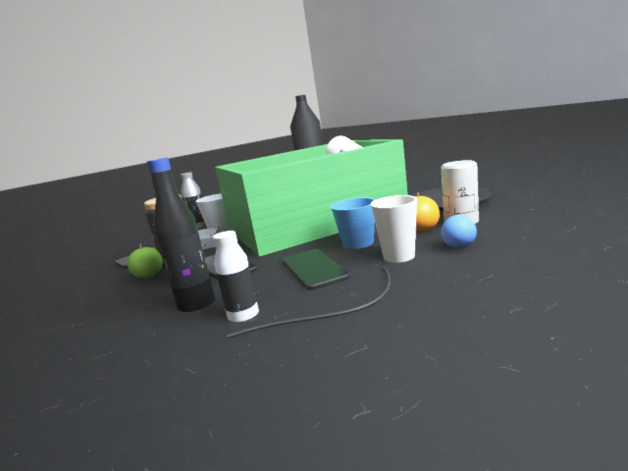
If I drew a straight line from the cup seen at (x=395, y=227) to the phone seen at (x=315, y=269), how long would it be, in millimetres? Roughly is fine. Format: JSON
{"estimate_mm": 151}
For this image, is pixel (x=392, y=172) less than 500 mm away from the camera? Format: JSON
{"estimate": false}
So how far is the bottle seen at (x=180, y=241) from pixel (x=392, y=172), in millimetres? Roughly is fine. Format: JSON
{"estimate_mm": 516}
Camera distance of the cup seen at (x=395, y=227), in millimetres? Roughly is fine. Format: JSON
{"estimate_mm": 628}
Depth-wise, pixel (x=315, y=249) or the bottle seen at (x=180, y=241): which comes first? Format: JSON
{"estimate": "bottle seen at (x=180, y=241)"}
